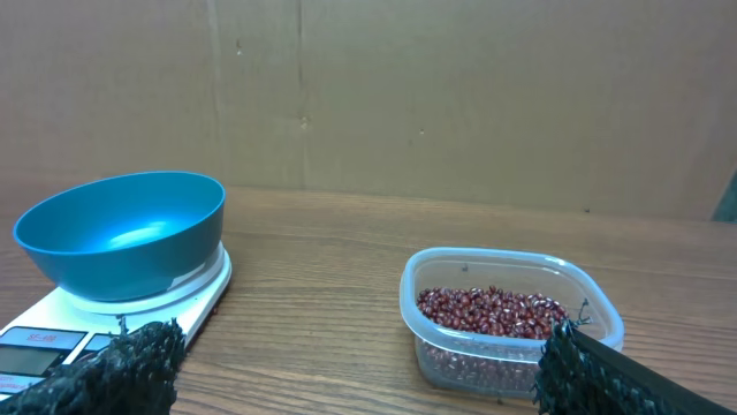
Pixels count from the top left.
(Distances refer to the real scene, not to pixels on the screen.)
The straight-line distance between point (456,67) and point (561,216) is 0.28 m.
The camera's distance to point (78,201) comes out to 0.37 m.
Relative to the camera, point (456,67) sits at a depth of 0.54 m.
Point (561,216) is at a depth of 0.58 m.
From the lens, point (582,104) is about 0.54 m away.
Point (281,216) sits 0.56 m from the camera.
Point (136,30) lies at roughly 0.57 m from the camera.
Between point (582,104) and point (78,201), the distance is 0.65 m.
